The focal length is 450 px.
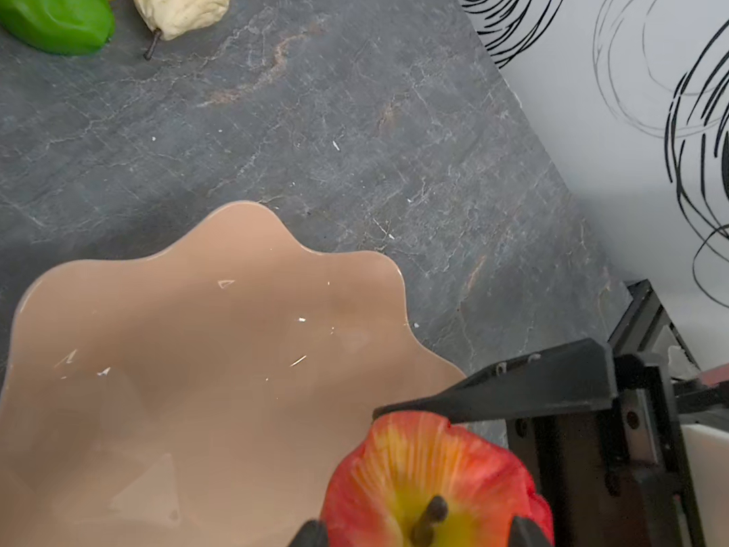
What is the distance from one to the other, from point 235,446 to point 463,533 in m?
0.200

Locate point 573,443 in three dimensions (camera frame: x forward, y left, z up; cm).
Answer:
(16.6, -8.1, -6.2)

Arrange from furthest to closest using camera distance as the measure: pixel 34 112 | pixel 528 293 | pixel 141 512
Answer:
pixel 528 293
pixel 34 112
pixel 141 512

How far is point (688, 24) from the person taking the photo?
1.644 feet

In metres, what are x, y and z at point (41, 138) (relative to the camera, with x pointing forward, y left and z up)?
(0.294, 0.187, 0.074)

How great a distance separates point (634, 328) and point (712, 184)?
20.2 cm

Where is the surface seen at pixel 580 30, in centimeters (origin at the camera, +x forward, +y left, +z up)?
(58.7, -29.6, 30.9)

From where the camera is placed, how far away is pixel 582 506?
0.517 ft

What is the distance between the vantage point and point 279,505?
277mm

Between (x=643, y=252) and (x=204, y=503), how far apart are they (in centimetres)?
63.8

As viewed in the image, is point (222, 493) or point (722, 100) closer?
point (222, 493)

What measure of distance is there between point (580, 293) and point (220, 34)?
1.501ft

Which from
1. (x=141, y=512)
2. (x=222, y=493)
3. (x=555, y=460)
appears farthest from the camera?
(x=222, y=493)

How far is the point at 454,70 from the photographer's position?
558 millimetres

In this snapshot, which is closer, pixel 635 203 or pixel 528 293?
pixel 528 293

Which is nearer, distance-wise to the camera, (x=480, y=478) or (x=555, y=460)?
(x=480, y=478)

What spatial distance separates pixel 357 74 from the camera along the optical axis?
18.15 inches

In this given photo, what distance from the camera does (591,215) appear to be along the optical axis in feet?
2.161

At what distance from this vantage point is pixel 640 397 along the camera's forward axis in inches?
5.73

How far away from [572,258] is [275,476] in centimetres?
43.5

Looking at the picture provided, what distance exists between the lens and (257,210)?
267mm

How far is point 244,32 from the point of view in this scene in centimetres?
40.5

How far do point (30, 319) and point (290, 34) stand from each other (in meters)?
0.331
